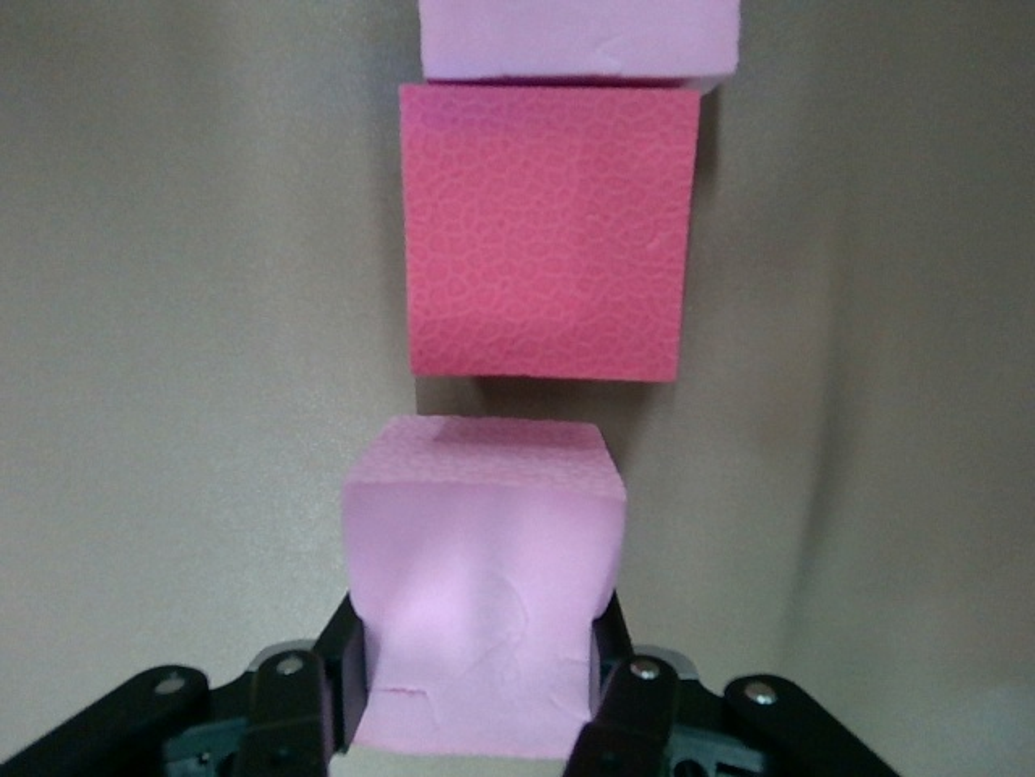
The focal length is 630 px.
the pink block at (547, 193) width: 2 in
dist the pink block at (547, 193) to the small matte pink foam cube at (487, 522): 3 in
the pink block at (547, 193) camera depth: 5 in
